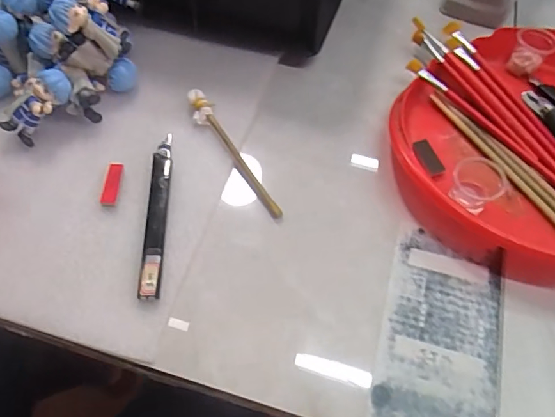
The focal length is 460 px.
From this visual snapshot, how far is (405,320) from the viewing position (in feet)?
1.049

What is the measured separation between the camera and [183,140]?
0.388 m

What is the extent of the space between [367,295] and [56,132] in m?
0.289

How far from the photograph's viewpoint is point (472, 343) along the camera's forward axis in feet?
1.025

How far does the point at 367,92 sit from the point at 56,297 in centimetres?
31.5

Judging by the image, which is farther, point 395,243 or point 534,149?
point 534,149

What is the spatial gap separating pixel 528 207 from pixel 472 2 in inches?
9.45

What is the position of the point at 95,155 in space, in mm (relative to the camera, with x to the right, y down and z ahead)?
(-149, -44, 379)

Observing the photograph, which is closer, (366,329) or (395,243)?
(366,329)

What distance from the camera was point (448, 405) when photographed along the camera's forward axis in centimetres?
29.2

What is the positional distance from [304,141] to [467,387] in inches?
8.94

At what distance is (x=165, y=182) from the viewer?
1.189ft

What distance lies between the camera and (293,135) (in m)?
0.408

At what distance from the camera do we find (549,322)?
0.323 metres

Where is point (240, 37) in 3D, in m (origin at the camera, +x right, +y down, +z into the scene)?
(-0.036, -0.168, 0.453)

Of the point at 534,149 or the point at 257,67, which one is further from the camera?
the point at 257,67

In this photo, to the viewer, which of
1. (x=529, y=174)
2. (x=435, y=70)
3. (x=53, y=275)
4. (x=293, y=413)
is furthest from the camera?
(x=435, y=70)

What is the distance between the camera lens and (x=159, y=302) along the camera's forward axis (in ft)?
1.037

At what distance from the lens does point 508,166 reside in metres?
0.383

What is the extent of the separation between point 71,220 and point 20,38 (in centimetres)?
17.8

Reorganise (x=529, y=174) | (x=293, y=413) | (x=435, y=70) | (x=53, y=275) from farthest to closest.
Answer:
(x=435, y=70), (x=529, y=174), (x=53, y=275), (x=293, y=413)

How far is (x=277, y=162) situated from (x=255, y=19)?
148 millimetres

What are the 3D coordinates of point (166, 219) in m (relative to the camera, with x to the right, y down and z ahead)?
(-0.084, 0.008, 0.349)
